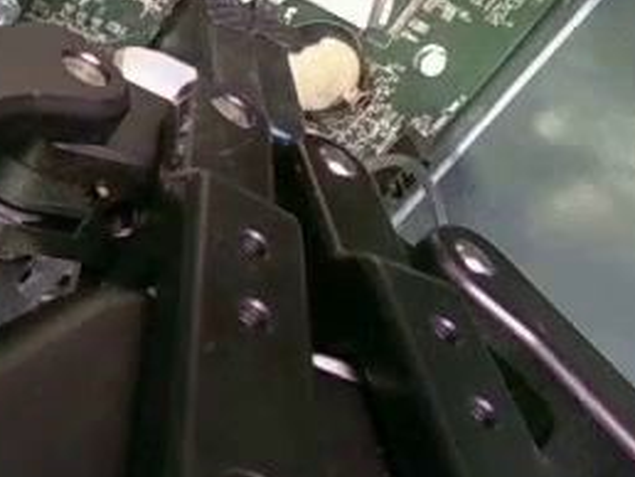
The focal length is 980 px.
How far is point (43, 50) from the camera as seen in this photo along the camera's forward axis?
107mm

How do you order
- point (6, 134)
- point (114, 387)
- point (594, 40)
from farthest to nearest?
point (594, 40) → point (6, 134) → point (114, 387)

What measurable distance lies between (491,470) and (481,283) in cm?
3.8

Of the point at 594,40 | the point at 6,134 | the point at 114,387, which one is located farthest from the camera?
the point at 594,40

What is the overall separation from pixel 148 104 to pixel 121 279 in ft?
0.105

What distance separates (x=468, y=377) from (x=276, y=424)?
2.6 cm

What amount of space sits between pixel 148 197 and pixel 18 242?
16mm

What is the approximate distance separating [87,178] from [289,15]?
12.3cm

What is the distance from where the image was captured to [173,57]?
0.151m

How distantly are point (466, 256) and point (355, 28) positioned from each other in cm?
11.5

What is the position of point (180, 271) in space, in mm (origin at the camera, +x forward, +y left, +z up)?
(85, 12, -3)

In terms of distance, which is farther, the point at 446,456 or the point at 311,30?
the point at 311,30

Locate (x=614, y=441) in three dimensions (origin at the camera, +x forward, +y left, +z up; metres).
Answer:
(0.108, -0.029, -0.020)

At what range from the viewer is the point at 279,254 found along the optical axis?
3.74 inches

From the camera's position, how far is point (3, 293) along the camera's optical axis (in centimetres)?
10.5

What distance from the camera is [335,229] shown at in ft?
0.383

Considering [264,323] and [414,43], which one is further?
[414,43]

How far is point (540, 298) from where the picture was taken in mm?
124

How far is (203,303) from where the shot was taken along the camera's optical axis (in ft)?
0.266

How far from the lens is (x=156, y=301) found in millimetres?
87

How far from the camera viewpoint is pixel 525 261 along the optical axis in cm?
21.7

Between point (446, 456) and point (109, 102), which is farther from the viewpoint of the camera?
point (109, 102)

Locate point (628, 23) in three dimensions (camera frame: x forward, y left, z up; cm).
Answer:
(21.4, -6.5, 4.6)
